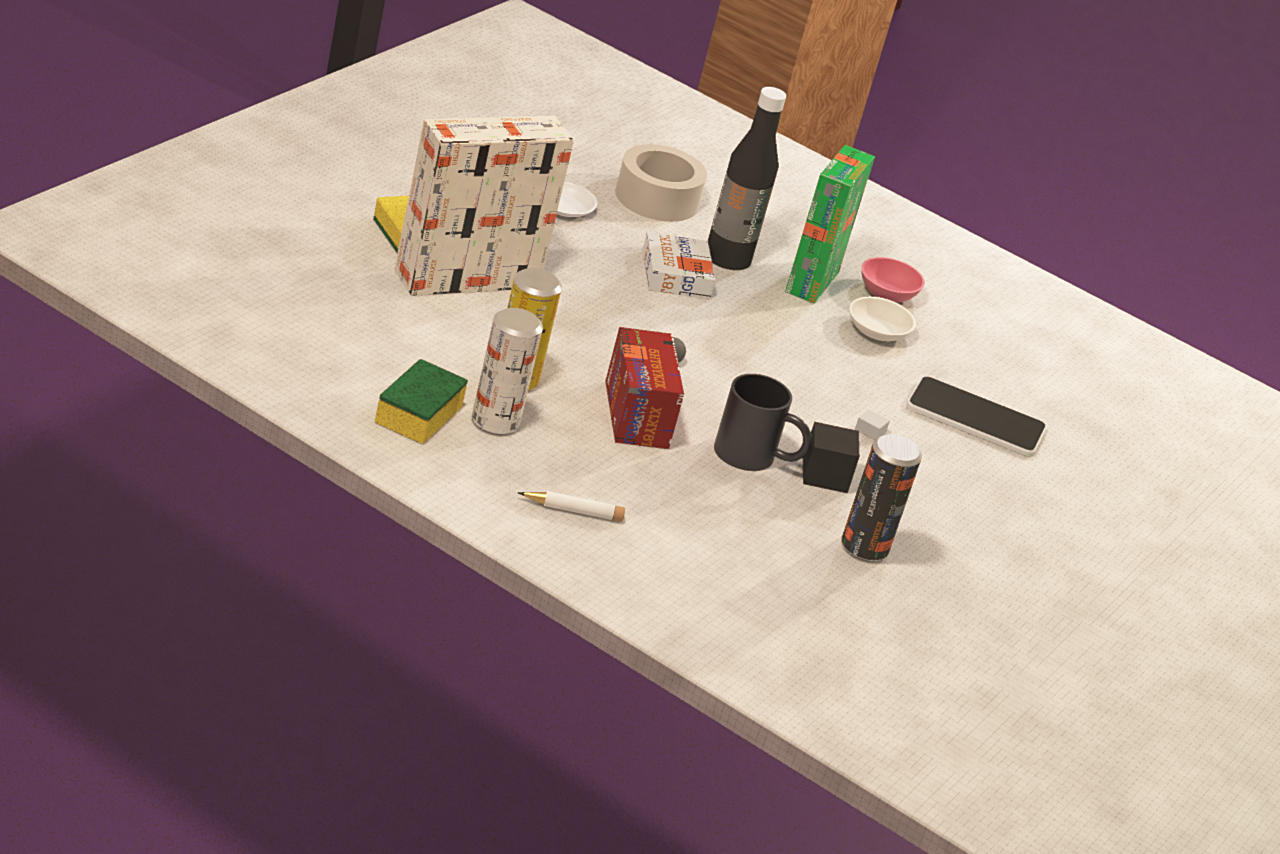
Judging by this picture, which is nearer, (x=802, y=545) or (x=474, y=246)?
(x=802, y=545)

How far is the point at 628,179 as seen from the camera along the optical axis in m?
3.240

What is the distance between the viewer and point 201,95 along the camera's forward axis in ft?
15.243

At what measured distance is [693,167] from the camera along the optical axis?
3.277 m

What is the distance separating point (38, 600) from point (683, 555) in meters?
1.137

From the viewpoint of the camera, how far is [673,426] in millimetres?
2819

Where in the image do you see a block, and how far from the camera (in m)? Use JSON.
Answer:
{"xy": [872, 424], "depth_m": 2.936}

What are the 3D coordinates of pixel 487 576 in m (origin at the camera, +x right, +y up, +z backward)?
(-0.154, -0.151, -2.627)

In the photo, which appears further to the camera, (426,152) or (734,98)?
(734,98)

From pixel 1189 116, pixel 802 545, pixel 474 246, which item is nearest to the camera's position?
pixel 802 545

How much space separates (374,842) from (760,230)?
892mm

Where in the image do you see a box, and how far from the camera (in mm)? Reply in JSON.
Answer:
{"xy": [644, 388], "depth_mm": 2787}

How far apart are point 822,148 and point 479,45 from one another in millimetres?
1031

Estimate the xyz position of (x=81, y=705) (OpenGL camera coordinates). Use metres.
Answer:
(-0.709, -0.353, -3.297)

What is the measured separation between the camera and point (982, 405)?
3.040 m

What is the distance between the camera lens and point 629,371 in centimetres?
280.7

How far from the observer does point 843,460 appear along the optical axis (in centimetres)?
282.0

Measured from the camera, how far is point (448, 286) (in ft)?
9.813

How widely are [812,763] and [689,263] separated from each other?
83.2cm
